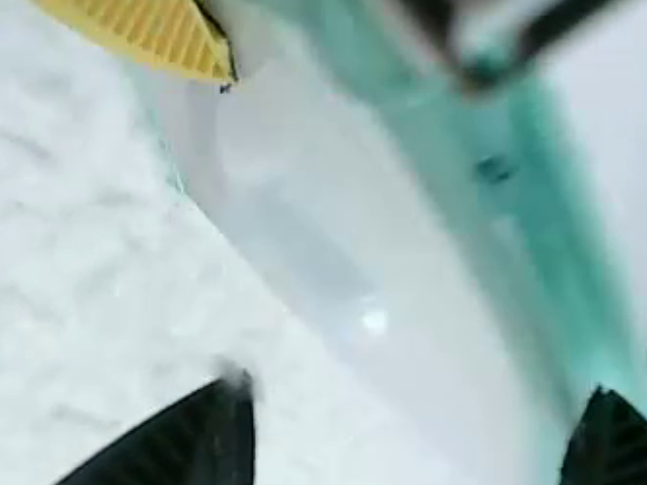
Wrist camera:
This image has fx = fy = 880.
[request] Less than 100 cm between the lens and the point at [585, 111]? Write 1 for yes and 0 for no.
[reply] 1
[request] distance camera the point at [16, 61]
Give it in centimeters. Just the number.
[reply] 27.6
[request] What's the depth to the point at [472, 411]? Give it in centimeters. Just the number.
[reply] 42.8
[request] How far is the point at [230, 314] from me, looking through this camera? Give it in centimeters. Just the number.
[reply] 34.1
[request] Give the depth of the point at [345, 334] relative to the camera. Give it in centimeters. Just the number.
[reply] 37.5
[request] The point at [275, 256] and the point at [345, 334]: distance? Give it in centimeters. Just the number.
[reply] 5.2
